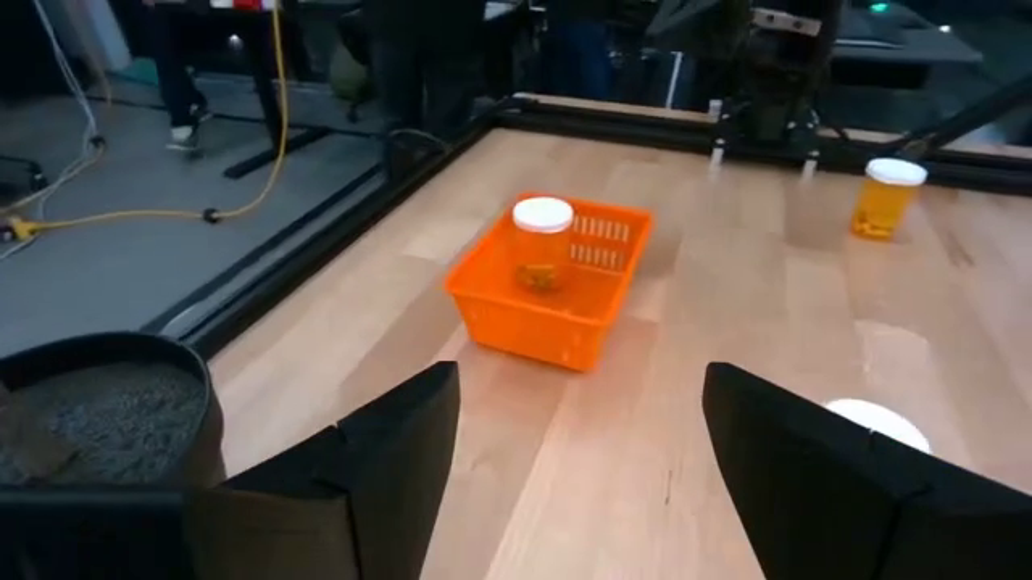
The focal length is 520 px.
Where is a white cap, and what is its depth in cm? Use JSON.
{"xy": [542, 215], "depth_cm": 40.0}
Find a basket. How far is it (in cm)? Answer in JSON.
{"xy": [545, 327], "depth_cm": 33.1}
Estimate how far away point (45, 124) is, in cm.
311.2
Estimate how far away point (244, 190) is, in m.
2.426
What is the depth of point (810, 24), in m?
0.375
